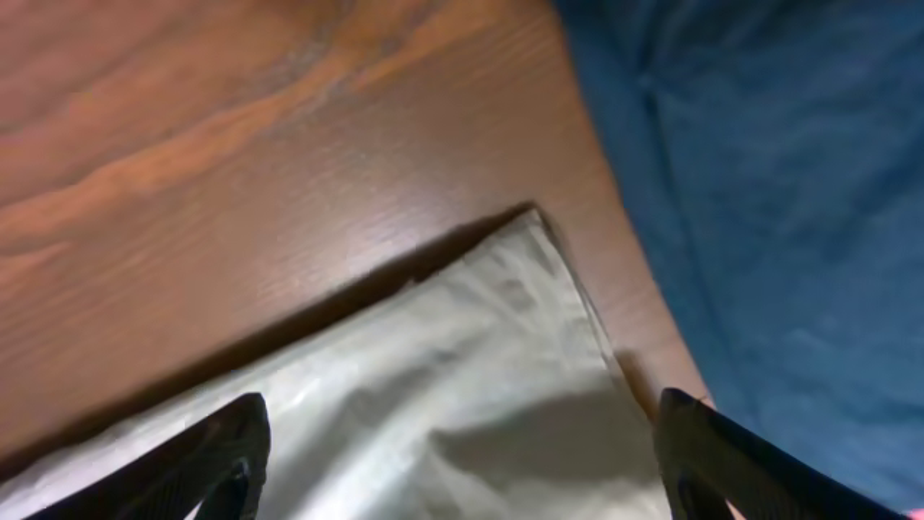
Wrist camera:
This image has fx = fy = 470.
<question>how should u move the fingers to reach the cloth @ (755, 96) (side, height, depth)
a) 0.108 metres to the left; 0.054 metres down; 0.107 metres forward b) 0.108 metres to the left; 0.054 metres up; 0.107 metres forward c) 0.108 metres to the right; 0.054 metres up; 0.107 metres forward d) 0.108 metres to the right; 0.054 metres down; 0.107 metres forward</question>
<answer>c</answer>
